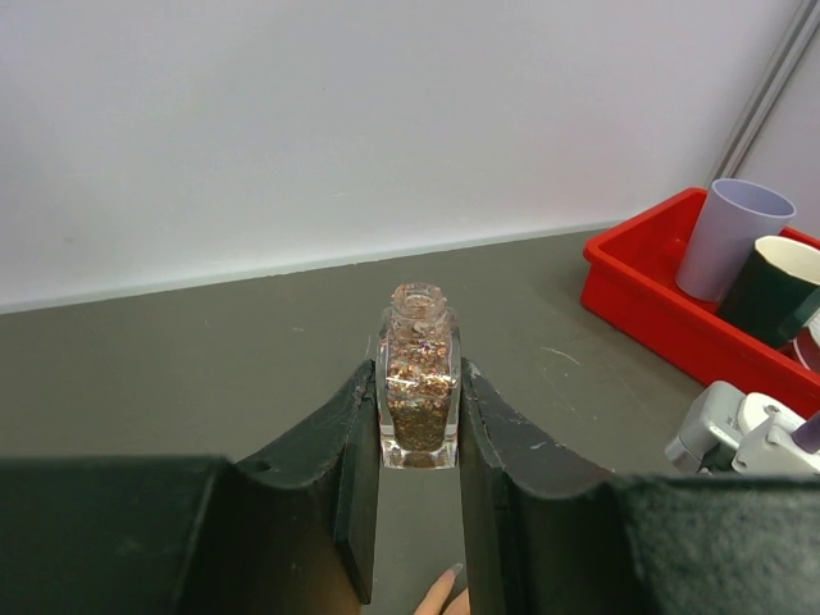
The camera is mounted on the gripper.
Prompt: Suppose a caption reads 'the black cup appears on the right side of the bottle at (419, 349)'. Is the caption correct?
Response: yes

Prompt: Scanning the photo from the right edge inward, does the lilac tumbler show up earlier than the bottle at (419, 349)?
Response: yes

Prompt: Suppose the black cup gets nudged to the right in the picture; would it end up more centred?
Response: no

Prompt: In a right-to-left scan of the image, is the lilac tumbler met after or before the midpoint?
Response: before

Prompt: If the bottle at (419, 349) gets picked up only if it is not closer to the camera than the black cup, does the bottle at (419, 349) get picked up?
Response: no

